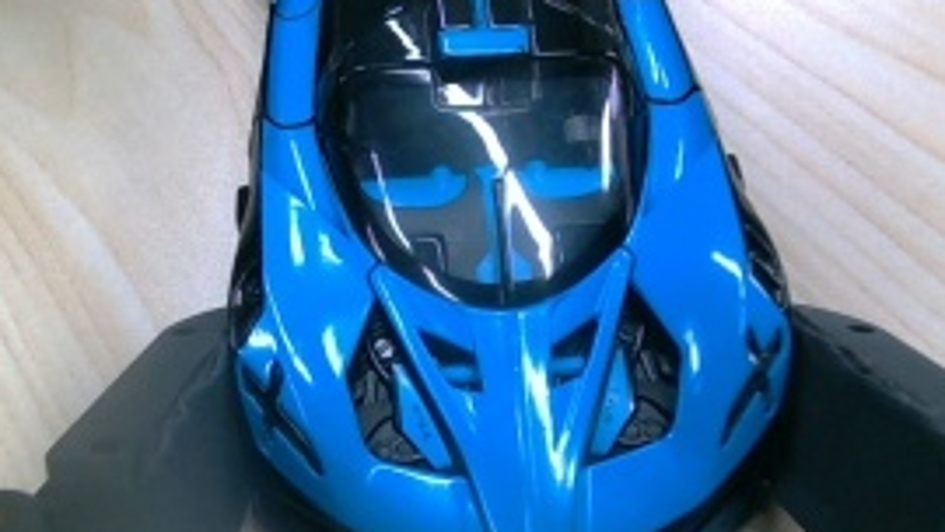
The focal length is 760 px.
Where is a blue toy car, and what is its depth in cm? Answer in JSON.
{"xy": [509, 302], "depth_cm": 8.5}
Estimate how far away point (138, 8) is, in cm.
15.3
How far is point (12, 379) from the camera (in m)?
0.112
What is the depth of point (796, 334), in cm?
8.1
